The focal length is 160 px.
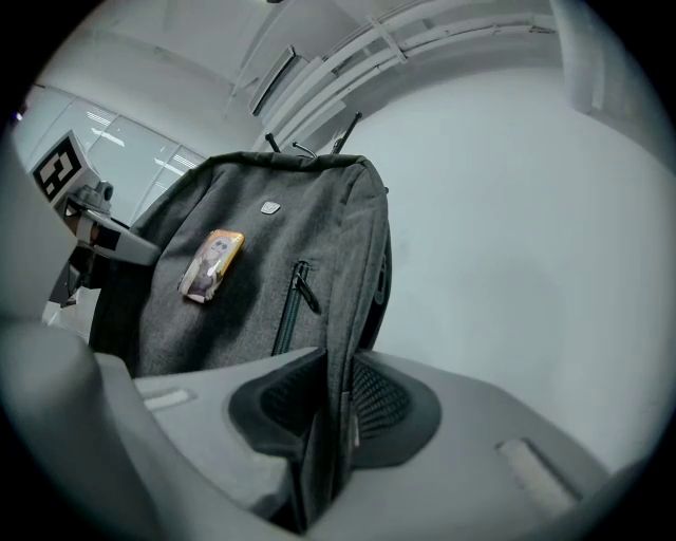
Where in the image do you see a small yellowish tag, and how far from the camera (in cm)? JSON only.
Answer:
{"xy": [211, 264], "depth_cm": 13.5}

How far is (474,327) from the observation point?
0.278 metres

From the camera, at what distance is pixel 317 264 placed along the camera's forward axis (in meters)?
0.140

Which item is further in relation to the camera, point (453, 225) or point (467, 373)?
point (453, 225)

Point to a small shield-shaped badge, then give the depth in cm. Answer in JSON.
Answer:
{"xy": [273, 208], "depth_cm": 17.1}

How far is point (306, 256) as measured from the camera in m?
0.145

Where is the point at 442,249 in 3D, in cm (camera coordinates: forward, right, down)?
(38.8, 27.9, -5.2)

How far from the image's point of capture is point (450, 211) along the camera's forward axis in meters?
0.401

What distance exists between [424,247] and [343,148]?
3.549ft

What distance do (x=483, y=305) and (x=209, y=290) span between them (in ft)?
1.560

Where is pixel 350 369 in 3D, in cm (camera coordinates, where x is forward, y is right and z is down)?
(9.4, 0.7, 6.5)

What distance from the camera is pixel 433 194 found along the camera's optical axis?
0.454m

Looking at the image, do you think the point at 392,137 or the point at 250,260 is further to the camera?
the point at 392,137

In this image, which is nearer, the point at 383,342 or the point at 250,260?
the point at 250,260

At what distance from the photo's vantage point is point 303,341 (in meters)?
0.117

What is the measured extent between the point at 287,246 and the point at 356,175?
0.108m

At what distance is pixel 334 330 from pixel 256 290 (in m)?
0.083

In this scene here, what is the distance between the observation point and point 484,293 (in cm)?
28.7

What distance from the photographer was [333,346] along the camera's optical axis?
10.2 cm
